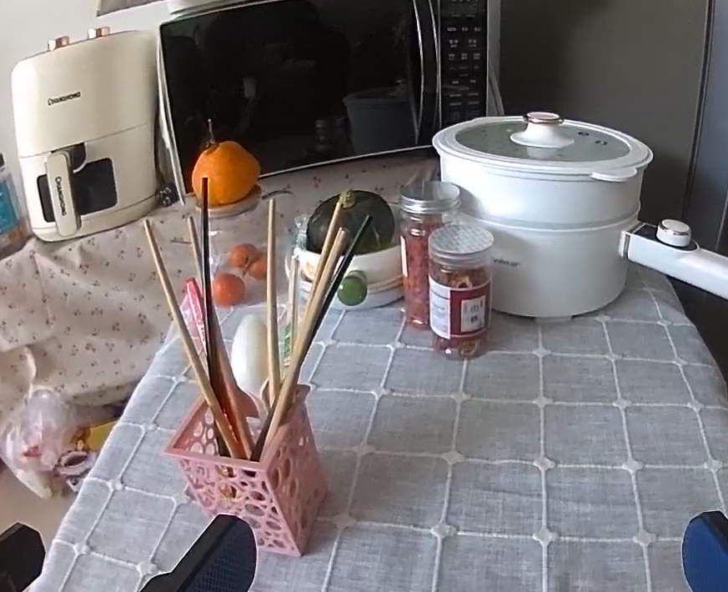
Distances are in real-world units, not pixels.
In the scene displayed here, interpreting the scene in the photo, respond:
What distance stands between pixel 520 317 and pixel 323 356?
0.21 meters

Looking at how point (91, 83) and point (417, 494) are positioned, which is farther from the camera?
point (91, 83)

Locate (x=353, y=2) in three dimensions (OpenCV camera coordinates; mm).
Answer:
(-33, -385, 597)

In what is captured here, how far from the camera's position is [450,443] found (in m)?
0.39

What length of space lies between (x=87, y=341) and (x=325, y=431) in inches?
20.12

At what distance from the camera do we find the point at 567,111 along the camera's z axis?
2.579 feet

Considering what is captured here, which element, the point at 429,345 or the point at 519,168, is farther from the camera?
the point at 429,345

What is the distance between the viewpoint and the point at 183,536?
0.35 metres

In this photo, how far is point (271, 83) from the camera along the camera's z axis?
2.068 ft

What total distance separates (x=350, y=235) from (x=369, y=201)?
53 mm

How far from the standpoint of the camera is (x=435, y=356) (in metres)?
0.49

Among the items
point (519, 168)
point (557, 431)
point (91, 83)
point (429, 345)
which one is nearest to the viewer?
point (557, 431)

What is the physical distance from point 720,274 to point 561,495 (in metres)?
0.26

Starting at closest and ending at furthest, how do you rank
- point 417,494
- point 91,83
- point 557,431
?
point 417,494 → point 557,431 → point 91,83

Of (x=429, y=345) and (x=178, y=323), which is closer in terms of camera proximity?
(x=178, y=323)

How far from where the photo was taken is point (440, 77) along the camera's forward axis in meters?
0.67

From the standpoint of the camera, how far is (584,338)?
1.597 feet

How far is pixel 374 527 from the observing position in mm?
336

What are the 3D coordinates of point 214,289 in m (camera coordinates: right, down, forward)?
(-0.184, -0.011, 0.615)

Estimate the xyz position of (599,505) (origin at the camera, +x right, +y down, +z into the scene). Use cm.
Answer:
(16.6, 14.9, 31.8)

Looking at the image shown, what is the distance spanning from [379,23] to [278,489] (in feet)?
1.91

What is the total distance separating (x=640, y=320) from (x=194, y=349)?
1.456ft

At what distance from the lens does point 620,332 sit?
487 millimetres
